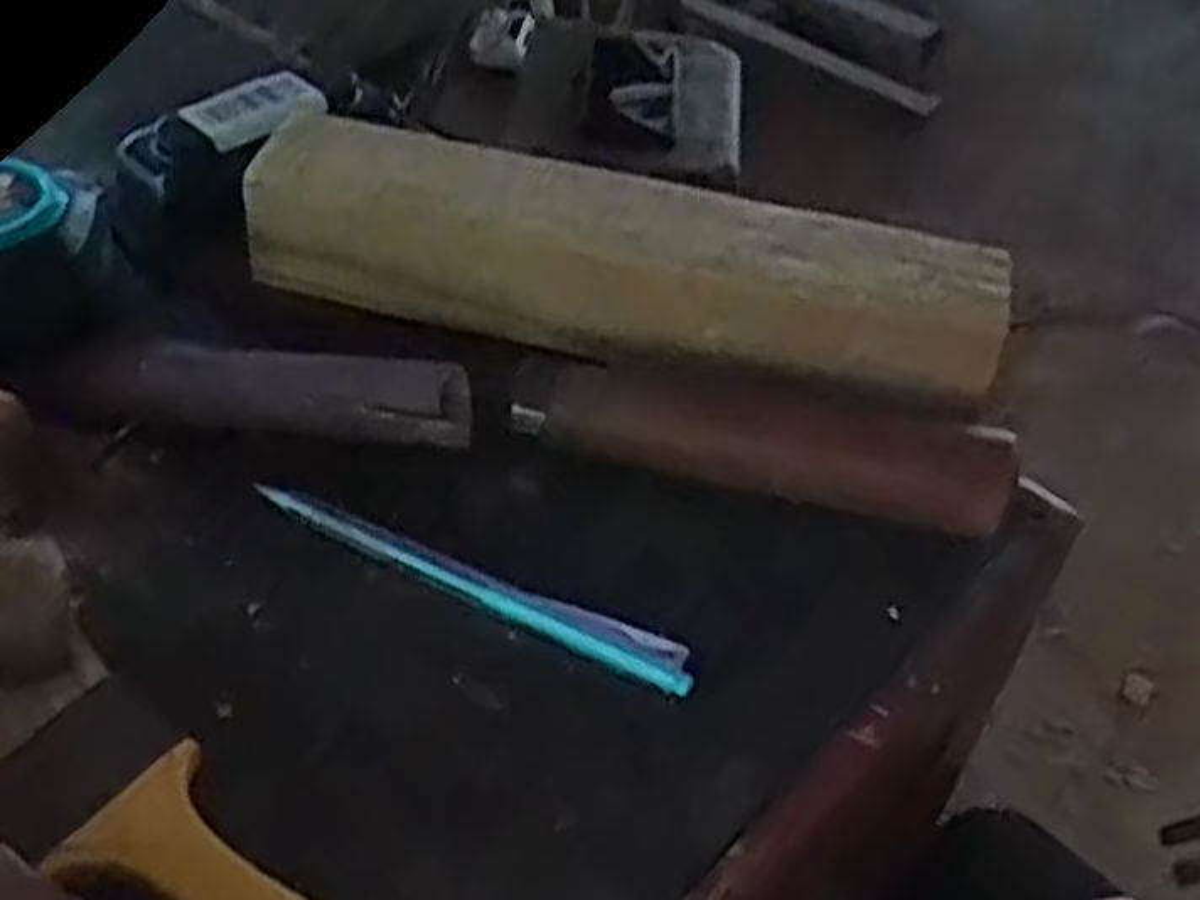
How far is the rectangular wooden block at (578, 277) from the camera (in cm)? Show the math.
Opposite edges: (241, 192), (1006, 343)
Actual span: about 26.0 cm
Apparent span = sqrt((1006 - 241)^2 + (343 - 192)^2) = 780 px
Focal length: about 1270 px
Depth = focal length * actual span / apparent span = 1270 * 26.0 / 780 = 42.3 cm
